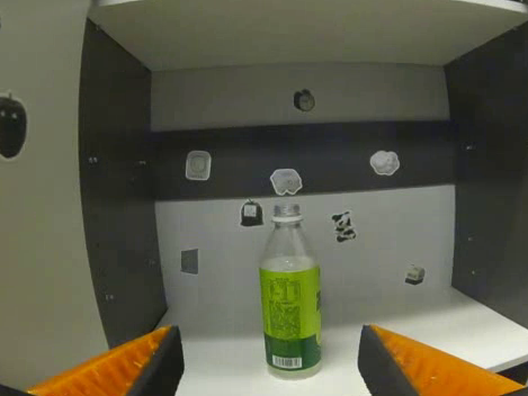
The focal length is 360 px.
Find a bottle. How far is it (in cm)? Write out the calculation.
Pixel: (287, 262)
Edges: (261, 290), (319, 290)
Size in pixels = 319 − 261 = 58 px
Real size ≈ 5.4 cm
Distance from the camera = focal length × real size ÷ size in pixels = 360 × 5.4 ÷ 58 = 33.5 cm
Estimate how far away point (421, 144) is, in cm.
54.0
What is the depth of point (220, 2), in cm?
31.2
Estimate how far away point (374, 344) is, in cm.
13.4
